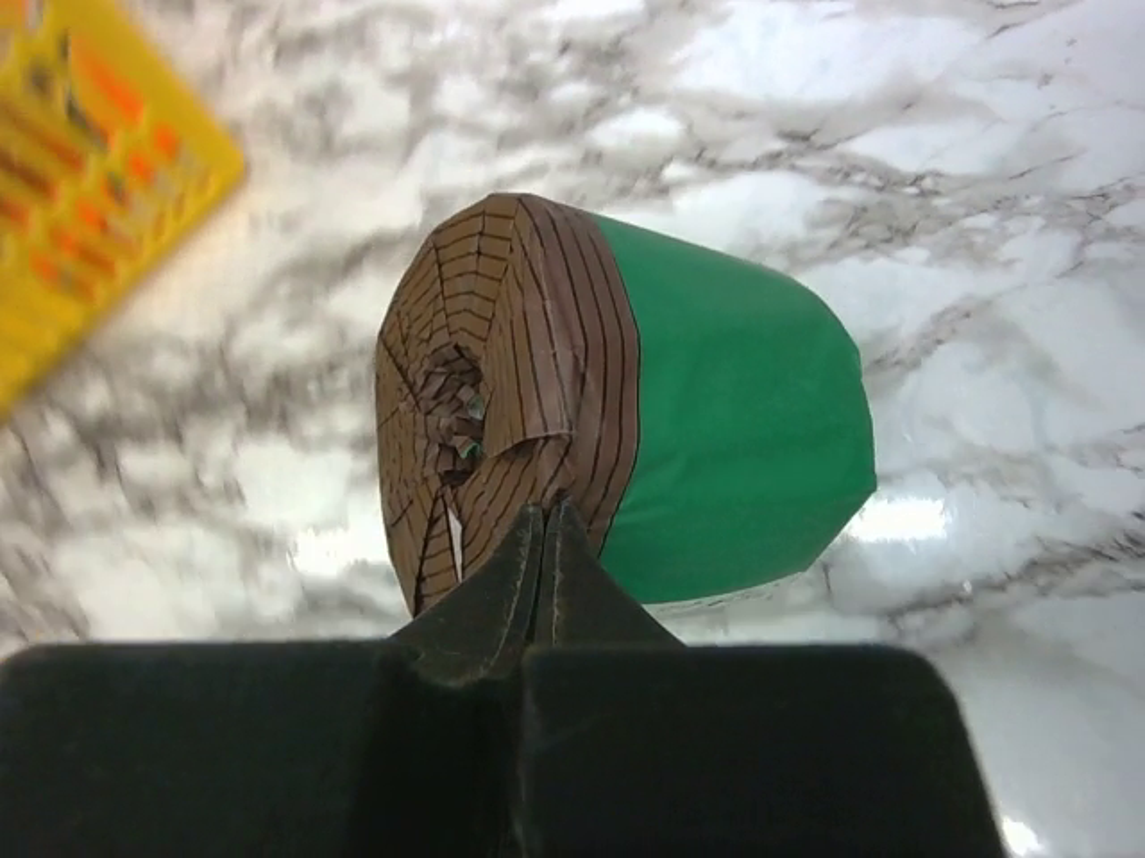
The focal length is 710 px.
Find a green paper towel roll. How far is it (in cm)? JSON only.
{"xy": [634, 370], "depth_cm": 14.6}
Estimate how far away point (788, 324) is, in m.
0.183
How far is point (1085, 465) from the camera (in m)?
0.262
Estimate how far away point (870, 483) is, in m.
0.200
